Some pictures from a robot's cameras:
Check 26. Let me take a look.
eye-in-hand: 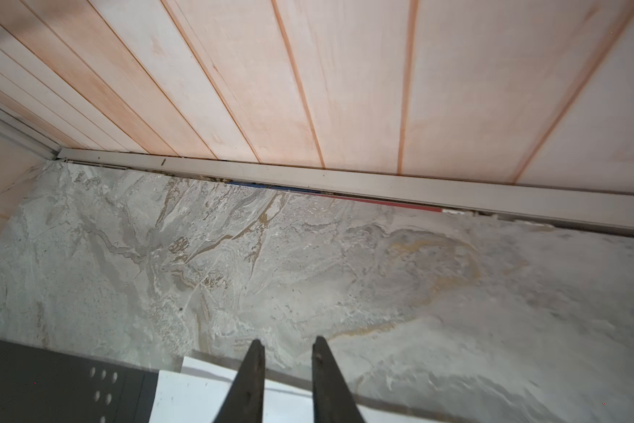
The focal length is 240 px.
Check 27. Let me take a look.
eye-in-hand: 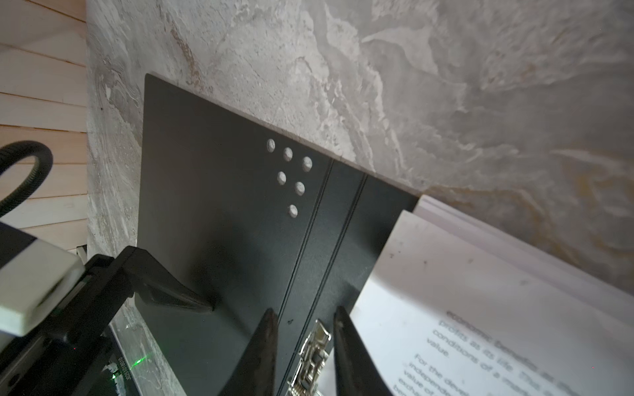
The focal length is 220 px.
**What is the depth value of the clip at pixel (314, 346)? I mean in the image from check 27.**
Somewhere near 139 millimeters.

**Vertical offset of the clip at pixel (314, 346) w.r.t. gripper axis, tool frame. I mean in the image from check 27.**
54 millimeters down in the wrist view.

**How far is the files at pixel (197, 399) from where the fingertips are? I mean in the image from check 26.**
roughly 133 millimeters

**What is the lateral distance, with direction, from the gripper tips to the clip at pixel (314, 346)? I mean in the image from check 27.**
Something like 9 millimeters to the right.

